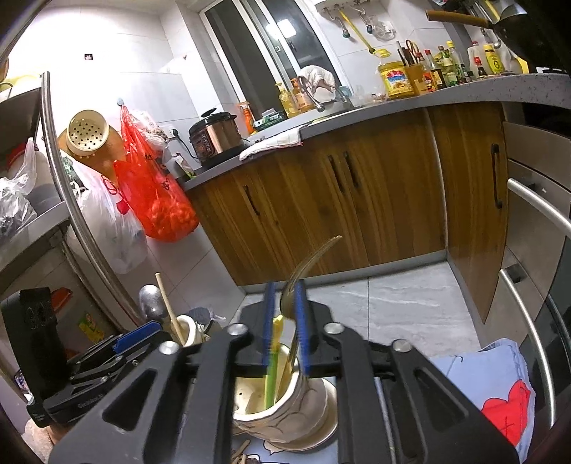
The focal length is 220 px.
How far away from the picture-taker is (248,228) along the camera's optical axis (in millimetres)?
1084

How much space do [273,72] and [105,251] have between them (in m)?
1.489

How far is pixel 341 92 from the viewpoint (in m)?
0.996

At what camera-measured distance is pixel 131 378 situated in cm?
4.6

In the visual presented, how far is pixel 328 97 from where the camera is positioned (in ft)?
3.321

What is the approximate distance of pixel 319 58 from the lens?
45.08 inches

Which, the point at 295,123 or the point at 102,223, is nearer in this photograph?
the point at 102,223

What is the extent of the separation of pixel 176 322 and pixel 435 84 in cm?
123.4

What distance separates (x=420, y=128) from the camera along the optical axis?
64.2 centimetres

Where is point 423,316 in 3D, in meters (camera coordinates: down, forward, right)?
(0.338, 0.720, 0.578)

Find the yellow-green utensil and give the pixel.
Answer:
[273, 361]

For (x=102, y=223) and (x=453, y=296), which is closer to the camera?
(x=102, y=223)

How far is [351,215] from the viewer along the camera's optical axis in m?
0.908

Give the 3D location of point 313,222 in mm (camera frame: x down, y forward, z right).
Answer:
(-53, 974, 135)

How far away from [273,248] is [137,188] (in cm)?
69.9

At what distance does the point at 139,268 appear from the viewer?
754mm

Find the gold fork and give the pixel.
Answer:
[288,303]

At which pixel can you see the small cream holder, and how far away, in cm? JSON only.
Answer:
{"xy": [286, 414], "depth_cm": 12.1}

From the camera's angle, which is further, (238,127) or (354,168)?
(238,127)

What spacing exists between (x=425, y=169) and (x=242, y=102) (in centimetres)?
129.9
